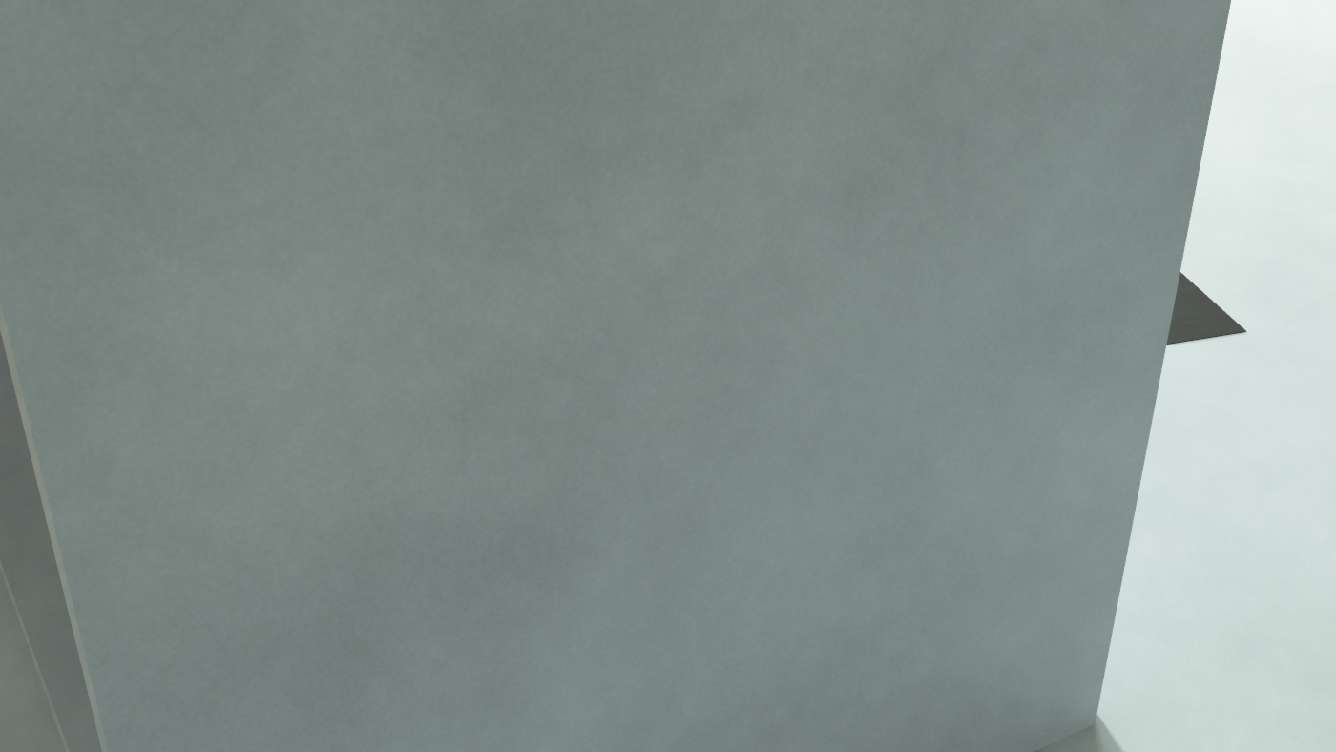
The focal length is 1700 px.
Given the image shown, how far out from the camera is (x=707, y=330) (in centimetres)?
26.7

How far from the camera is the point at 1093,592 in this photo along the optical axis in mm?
355

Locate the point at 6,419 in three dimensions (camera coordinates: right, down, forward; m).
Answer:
(-0.181, 0.012, 0.465)

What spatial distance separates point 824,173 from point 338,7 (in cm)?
8.5

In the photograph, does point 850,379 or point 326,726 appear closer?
point 326,726

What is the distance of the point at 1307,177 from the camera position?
2.031 ft

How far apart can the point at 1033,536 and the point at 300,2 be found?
0.623 feet

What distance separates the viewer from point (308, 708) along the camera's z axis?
26.4 centimetres

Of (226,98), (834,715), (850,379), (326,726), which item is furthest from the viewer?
(834,715)

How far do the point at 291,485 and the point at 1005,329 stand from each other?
0.13 m

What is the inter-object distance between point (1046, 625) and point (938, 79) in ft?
0.45

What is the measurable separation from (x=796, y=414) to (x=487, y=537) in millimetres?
57

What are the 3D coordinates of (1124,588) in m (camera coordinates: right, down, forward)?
(0.113, 0.053, 0.421)

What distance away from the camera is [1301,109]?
0.67m

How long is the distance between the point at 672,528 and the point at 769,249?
0.05 m

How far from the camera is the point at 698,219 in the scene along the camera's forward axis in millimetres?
256

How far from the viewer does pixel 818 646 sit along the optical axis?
0.32 metres

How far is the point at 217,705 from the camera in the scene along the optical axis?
0.25m

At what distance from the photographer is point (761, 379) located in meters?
0.28

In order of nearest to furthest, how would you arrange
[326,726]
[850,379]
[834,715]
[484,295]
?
[484,295] < [326,726] < [850,379] < [834,715]

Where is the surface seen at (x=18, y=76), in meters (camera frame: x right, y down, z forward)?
(-0.075, -0.034, 0.196)

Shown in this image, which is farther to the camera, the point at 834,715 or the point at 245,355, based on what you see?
the point at 834,715

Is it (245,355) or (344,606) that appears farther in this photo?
(344,606)
